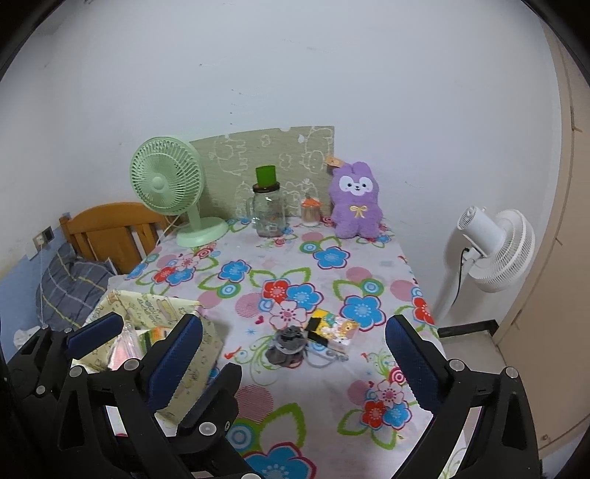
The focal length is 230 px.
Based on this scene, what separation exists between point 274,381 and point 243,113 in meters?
0.67

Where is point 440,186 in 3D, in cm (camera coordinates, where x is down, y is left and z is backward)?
(-21.8, -48.4, -60.8)

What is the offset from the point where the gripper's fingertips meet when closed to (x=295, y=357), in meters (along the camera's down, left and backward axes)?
(0.106, -0.002, -0.154)

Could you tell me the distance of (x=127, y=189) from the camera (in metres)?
0.72

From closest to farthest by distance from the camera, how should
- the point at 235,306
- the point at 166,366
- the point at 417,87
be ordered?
the point at 166,366 → the point at 235,306 → the point at 417,87

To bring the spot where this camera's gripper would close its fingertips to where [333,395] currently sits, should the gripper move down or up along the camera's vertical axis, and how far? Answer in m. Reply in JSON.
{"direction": "down", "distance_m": 0.146}

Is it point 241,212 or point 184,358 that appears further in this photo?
point 241,212

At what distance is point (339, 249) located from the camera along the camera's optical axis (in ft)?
1.77

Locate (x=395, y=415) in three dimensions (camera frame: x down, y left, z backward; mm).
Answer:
(202, -127, -206)

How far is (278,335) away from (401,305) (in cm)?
23.0

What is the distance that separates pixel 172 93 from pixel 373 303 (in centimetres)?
82.4

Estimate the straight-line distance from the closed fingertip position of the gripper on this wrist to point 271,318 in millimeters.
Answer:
256

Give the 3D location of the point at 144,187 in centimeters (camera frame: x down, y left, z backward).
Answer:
(-16.5, 37.4, -46.7)

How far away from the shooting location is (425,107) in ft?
1.60

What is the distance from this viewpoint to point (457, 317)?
930mm

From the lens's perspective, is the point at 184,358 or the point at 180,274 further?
the point at 180,274

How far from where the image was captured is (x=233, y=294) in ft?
1.41

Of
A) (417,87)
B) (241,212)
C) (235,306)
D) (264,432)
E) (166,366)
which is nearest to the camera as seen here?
(166,366)

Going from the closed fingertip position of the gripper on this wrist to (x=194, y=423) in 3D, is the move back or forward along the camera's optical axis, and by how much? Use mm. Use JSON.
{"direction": "back", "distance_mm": 68}

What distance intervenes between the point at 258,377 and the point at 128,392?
0.26 m

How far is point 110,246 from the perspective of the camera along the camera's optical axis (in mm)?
847

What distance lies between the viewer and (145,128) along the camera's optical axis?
0.59 meters

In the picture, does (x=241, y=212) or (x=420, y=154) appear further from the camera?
(x=241, y=212)

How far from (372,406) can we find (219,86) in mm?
814

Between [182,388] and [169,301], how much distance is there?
12.5cm

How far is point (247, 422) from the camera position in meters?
0.22

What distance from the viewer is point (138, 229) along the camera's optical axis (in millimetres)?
785
